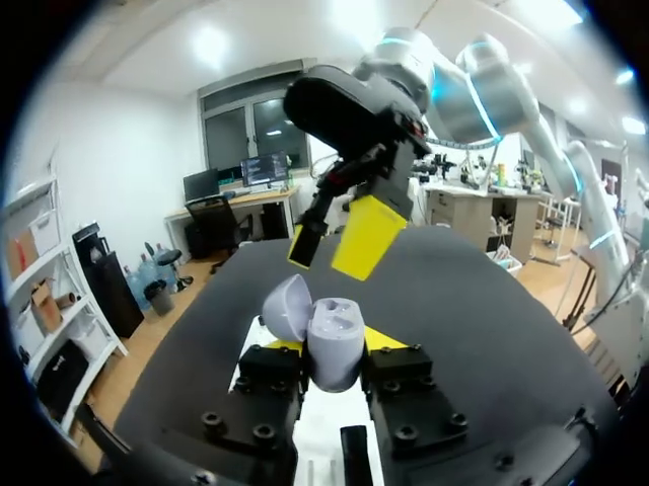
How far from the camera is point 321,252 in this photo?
0.54 m

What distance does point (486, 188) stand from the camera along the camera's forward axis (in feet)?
4.11

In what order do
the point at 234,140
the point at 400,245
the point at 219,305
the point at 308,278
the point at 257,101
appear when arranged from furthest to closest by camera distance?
the point at 234,140
the point at 257,101
the point at 400,245
the point at 308,278
the point at 219,305

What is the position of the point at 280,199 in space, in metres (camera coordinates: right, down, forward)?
(-0.511, -0.454, 1.954)

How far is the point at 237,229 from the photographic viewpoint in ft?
5.68

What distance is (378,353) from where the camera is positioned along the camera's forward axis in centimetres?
8.2

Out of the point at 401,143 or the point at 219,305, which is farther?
the point at 219,305

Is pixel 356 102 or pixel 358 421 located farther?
pixel 358 421

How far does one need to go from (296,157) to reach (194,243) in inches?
73.14

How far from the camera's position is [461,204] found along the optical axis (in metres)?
1.25

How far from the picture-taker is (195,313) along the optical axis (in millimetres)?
333

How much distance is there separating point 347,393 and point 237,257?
49.9 cm

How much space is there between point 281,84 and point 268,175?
144.8cm

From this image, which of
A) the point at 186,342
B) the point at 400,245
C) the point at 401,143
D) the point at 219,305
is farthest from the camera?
the point at 400,245

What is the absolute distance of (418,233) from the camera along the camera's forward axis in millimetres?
603

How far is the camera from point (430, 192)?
5.364 feet

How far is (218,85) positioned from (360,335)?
358.9 cm

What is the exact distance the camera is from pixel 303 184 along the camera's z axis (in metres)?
2.59

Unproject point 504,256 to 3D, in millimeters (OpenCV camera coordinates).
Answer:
(1232, 65, 1182)

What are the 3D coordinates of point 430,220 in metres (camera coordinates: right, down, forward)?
(0.828, -0.236, 1.696)

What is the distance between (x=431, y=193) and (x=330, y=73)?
1734 millimetres

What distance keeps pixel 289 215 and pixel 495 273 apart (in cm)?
194.4

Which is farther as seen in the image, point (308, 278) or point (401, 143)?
point (308, 278)
